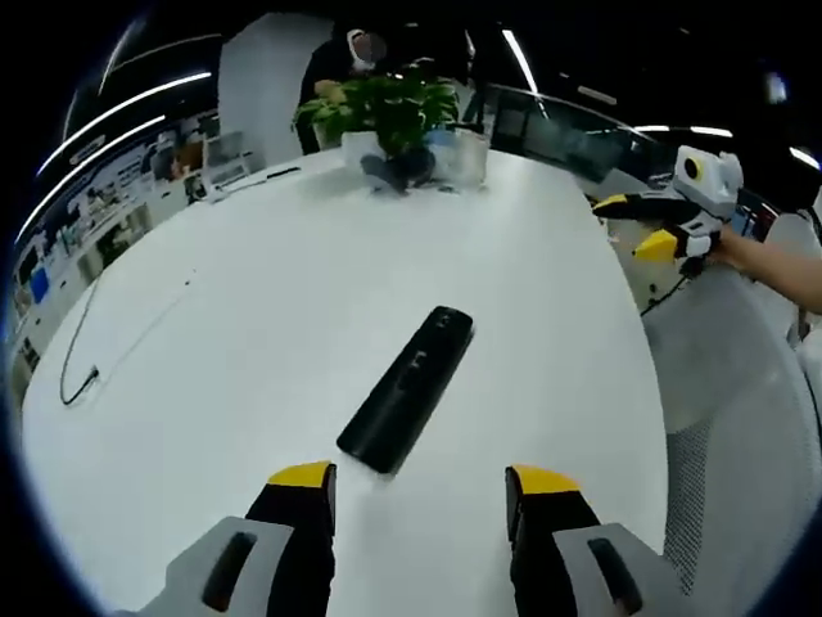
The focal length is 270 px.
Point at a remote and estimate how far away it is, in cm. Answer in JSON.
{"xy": [407, 387], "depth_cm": 18.6}
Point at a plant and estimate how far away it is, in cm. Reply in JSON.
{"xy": [382, 112], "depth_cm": 44.3}
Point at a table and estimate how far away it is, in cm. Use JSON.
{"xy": [231, 336], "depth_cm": 22.0}
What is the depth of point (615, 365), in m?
0.228
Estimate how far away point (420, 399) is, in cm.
18.3
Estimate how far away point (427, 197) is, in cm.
49.5
